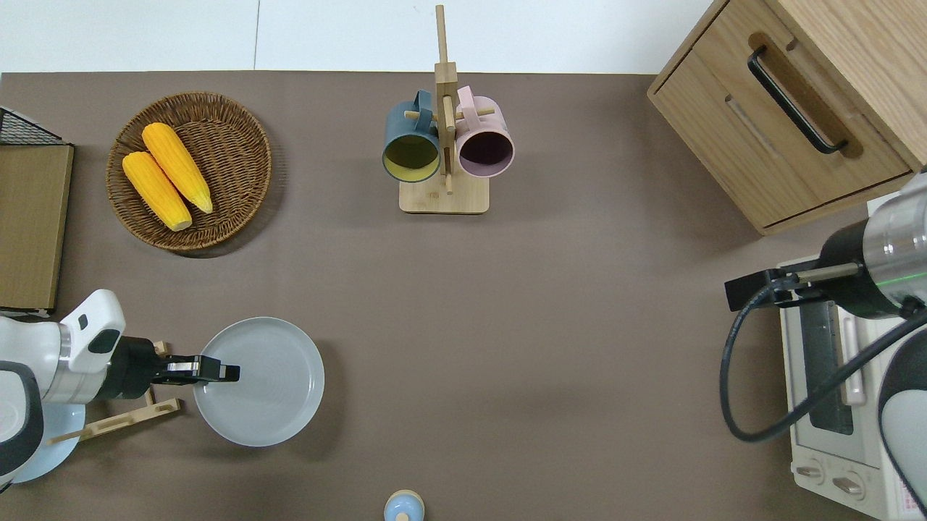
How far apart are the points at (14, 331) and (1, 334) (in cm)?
1.2
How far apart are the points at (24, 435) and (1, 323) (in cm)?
12.9
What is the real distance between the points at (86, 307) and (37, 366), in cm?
8.0
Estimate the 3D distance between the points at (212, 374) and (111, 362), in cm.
11.4
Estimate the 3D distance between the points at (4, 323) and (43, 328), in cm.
3.4
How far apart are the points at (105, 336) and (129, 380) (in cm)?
7.3
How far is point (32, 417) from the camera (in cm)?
47.4
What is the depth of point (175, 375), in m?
0.63
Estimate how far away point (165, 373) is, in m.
0.63
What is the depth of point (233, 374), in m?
0.72
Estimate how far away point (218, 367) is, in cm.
68.5
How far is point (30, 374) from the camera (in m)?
0.49
